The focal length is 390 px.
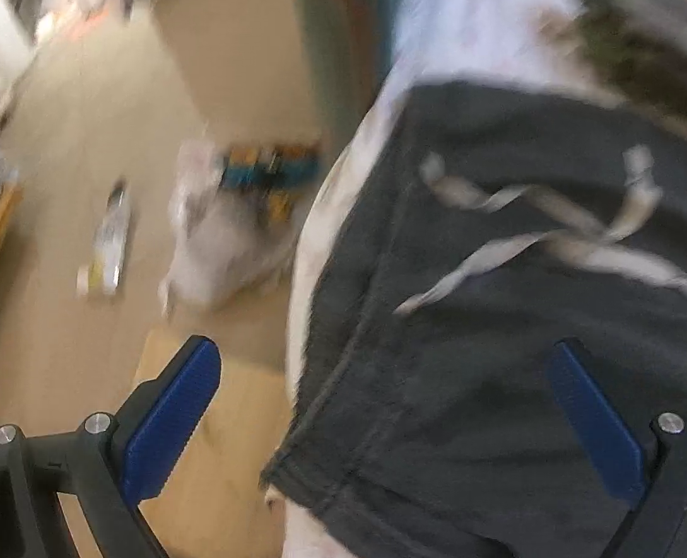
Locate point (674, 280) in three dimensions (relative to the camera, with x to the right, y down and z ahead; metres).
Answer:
(0.273, 0.012, 0.238)

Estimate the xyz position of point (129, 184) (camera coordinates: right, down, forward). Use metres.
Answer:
(-0.596, -0.238, 0.931)

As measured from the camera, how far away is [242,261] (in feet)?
2.366

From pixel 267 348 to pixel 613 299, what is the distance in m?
0.614

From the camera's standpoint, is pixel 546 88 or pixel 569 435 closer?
pixel 569 435

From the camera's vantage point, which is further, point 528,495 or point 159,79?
point 159,79

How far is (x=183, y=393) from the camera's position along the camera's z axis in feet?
0.295

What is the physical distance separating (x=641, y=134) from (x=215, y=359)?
41.3 centimetres

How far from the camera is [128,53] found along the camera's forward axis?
1.219 m

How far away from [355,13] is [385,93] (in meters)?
0.084

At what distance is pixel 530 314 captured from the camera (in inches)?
8.59

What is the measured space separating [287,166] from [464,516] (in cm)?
62.4

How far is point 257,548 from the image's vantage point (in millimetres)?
485

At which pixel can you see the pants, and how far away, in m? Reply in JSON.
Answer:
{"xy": [508, 392], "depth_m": 0.208}

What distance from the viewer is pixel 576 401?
84 mm

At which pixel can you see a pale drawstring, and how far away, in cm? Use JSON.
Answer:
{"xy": [578, 251], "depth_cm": 24.9}

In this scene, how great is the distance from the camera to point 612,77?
0.309m

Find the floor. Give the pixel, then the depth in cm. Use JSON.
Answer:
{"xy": [85, 127], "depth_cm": 106.6}

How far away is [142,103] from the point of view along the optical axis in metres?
1.063
